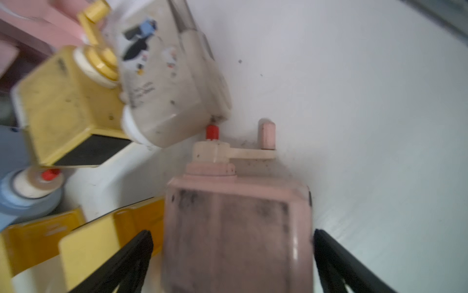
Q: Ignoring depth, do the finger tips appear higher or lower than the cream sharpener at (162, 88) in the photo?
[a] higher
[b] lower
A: b
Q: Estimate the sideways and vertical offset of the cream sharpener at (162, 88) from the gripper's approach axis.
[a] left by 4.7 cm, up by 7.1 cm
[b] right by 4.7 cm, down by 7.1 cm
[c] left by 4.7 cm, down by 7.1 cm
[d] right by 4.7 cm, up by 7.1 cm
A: a
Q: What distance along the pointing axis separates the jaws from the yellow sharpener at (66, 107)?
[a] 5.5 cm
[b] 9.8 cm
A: a
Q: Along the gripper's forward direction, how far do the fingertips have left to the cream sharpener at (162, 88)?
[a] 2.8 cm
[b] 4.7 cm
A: b
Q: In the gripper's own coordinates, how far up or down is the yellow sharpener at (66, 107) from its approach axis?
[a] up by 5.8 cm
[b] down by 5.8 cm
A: a
